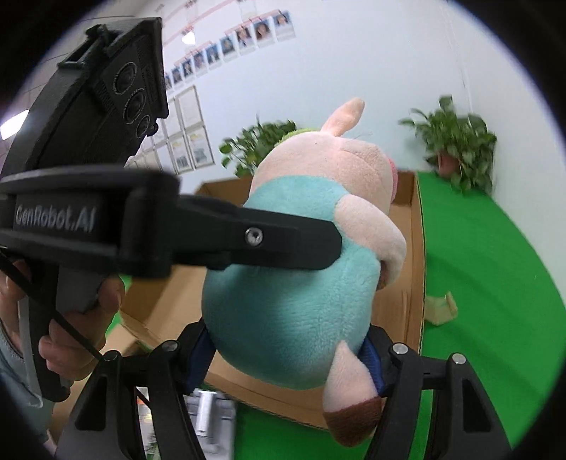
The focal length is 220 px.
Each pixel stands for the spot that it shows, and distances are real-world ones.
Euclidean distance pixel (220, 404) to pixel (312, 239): 24.3 centimeters
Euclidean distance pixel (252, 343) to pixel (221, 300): 2.2 centimeters
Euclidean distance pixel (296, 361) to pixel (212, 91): 171.8 centimeters
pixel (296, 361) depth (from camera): 7.6 centimeters
